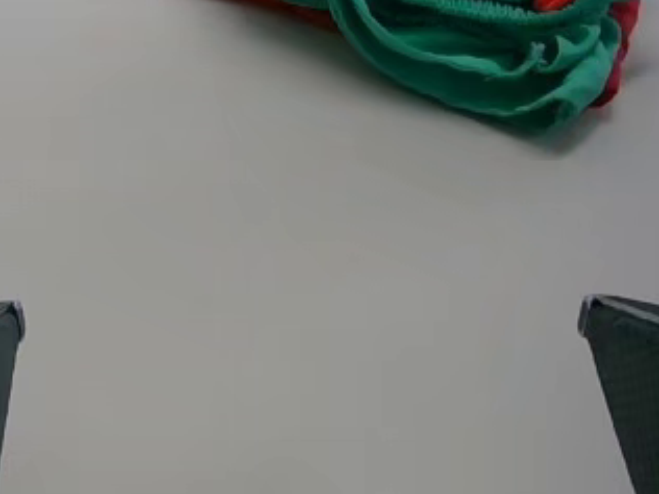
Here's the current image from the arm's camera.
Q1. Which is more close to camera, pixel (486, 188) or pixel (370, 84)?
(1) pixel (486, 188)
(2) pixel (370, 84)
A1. 1

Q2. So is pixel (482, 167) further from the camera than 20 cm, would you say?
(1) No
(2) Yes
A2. 2

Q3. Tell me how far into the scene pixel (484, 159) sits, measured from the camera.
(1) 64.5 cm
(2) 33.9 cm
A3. 2

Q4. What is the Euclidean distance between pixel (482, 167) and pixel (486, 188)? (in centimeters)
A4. 1.4 cm.

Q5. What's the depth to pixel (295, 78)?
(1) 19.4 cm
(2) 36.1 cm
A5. 2

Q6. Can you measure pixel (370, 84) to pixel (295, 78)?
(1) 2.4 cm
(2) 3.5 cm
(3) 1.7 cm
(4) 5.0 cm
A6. 2

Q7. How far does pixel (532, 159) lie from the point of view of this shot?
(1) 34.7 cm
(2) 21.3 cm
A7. 1

